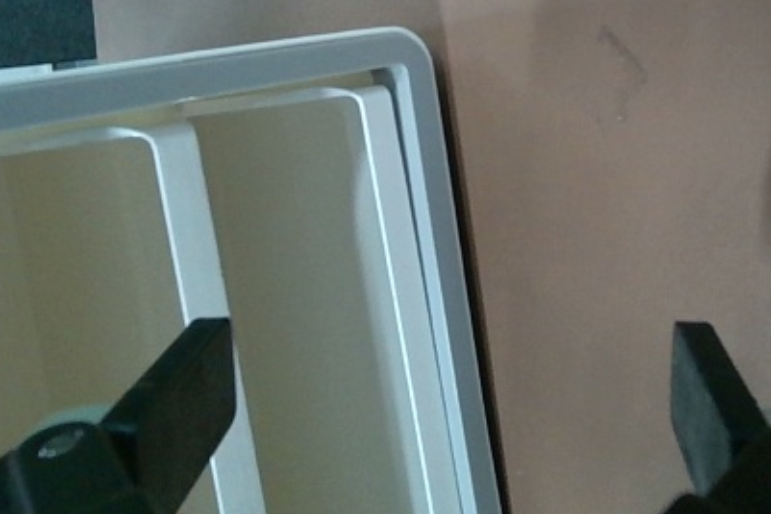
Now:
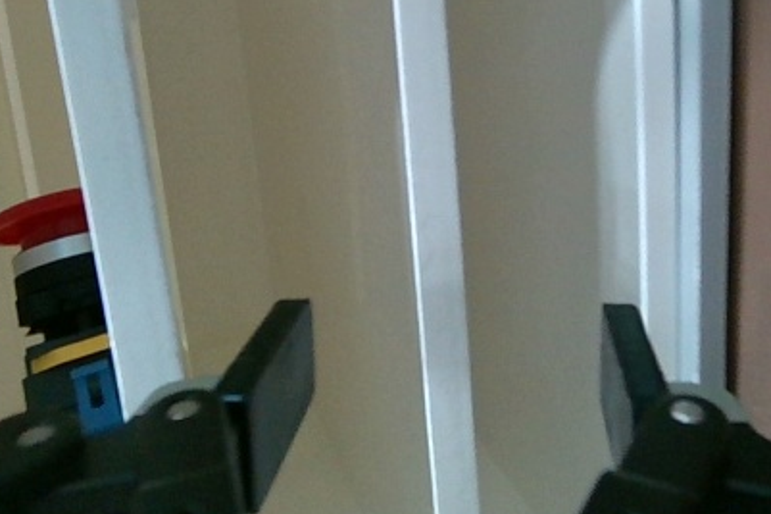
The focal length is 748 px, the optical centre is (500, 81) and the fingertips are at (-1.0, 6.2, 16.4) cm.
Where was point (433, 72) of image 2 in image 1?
[200, 234]
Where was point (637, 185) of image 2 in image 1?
[395, 317]
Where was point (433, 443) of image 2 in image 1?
out of view
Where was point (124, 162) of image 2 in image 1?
out of view
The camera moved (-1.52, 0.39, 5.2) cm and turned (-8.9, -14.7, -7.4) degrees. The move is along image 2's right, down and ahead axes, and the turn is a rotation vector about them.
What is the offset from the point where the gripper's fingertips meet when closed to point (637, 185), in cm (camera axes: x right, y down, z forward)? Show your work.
In image 1: (395, 317)
Lens distortion: small
Without the rotation = (395, 317) rotated by (8.9, 14.7, 7.4) degrees = (567, 190)
Disparity in x = 567 - 637 = -70 px
Pixels from centre = 567 - 500 = 67 px
Depth = (focal length * move right - pixels from centre * move ahead) / disparity = (748 * (-1.52) - 67 * 5.2) / (-70) = (-1136.96 - 348.4) / (-70) = -1485.36 / (-70) = 21.2 cm
Right of the camera = (x - centre x) * depth / focal length = (637 - 500) * 21.2 / 748 = 3.9 cm
Down from the camera = (y - centre y) * depth / focal length = (185 - 81) * 21.2 / 748 = 2.9 cm
From the fingertips = (right, down, depth) - fingertips = (3.9, 2.9, 21.2) - (-1.0, 6.2, 16.4) = (4.9, -3.3, 4.8) cm
If I closed now, would that point be between the fingertips? no
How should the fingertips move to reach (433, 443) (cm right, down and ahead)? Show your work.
In image 1: out of view, so can't triangulate
Estimated depth: about 19.2 cm
Right of the camera = (x - centre x) * depth / focal length = (433 - 500) * 19.2 / 748 = -1.7 cm
Down from the camera = (y - centre y) * depth / focal length = (443 - 81) * 19.2 / 748 = 9.3 cm
From the fingertips = (right, down, depth) - fingertips = (-1.7, 9.3, 19.2) - (-1.0, 6.2, 16.4) = (-0.7, 3.1, 2.8) cm
If I closed now, would that point be between the fingertips? no
